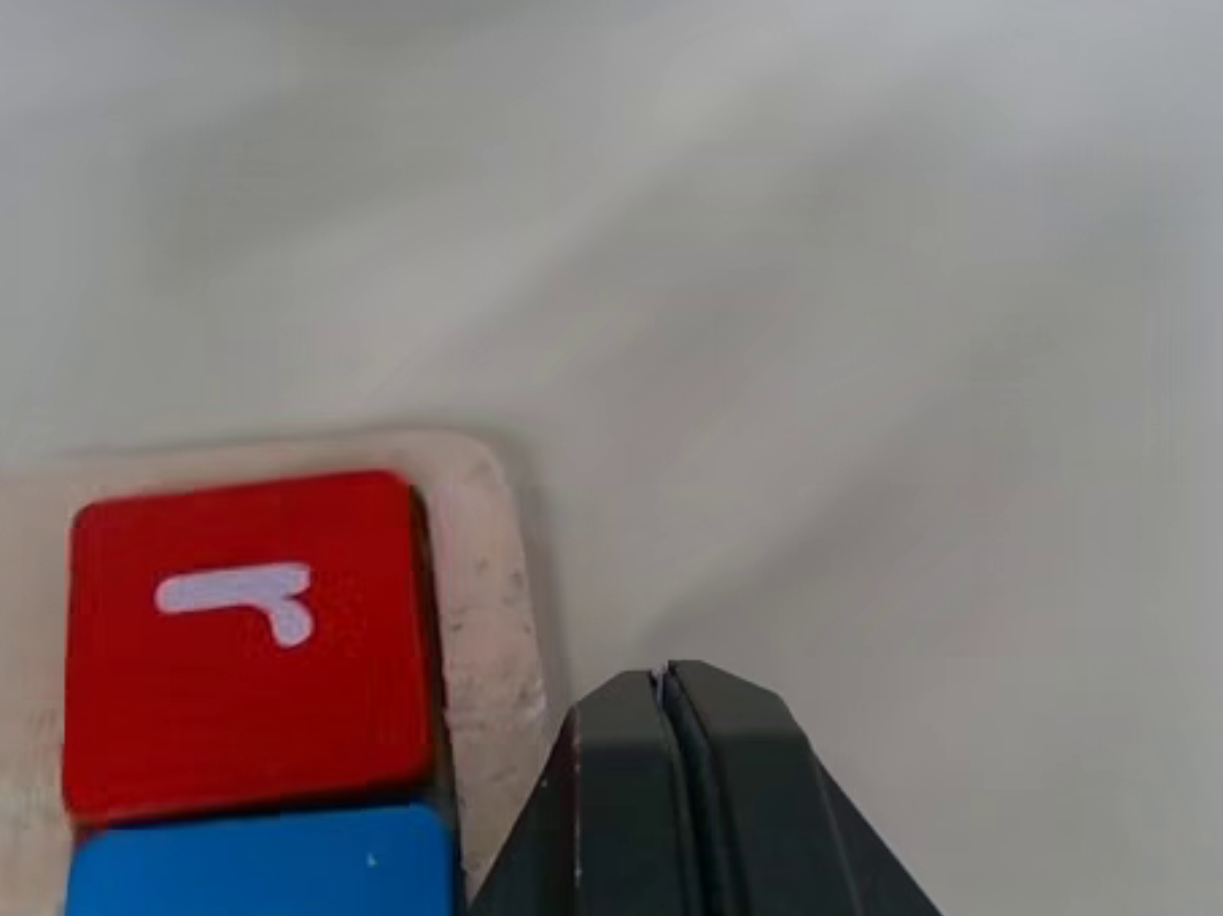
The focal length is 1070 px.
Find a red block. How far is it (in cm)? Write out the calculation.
Location: (251, 639)
Edges: (65, 667), (429, 625)
Size in the image = sqrt((429 - 65)^2 + (667 - 625)^2) = 366 px
Physical size ≈ 3.4 cm
Depth = focal length * physical size / size in the image = 1070 * 3.4 / 366 = 9.9 cm
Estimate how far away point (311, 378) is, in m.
0.135
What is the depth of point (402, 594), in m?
0.103
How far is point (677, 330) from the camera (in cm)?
14.3
